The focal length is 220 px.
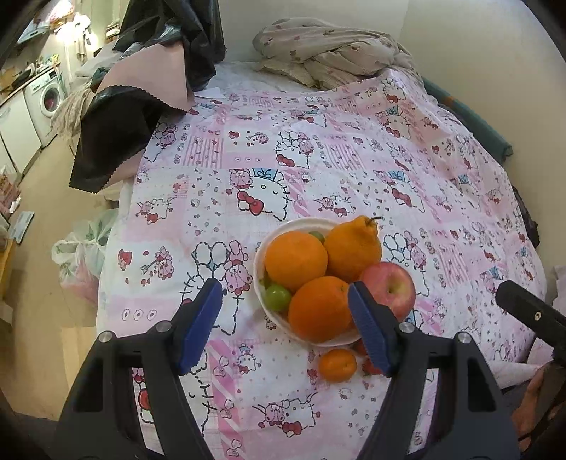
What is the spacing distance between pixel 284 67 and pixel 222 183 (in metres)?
0.886

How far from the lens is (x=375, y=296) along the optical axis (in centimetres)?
21.5

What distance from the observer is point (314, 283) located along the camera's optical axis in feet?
0.742

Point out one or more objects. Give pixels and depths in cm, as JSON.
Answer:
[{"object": "pink cartoon-print sheet", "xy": [318, 149], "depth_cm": 51.2}, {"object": "knobby-top citrus", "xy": [353, 247], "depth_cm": 26.8}]

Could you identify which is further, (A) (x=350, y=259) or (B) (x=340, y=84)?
(B) (x=340, y=84)

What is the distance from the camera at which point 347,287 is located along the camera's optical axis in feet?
0.740

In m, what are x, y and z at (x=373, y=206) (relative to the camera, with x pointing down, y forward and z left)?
(-0.042, 0.425, -0.186)

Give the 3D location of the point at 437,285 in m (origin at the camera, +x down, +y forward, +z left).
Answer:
(0.110, 0.326, -0.287)

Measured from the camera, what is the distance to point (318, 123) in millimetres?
583

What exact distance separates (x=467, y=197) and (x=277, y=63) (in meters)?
1.042

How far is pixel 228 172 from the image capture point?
0.414 meters

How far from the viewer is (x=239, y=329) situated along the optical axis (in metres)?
0.243

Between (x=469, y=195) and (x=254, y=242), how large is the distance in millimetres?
695

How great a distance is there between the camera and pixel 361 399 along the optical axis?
0.205 m

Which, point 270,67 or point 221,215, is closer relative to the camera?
point 221,215

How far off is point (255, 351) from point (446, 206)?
55.2 cm

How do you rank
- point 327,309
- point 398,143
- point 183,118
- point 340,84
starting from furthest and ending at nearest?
1. point 340,84
2. point 398,143
3. point 183,118
4. point 327,309

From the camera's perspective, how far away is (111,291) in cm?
23.4
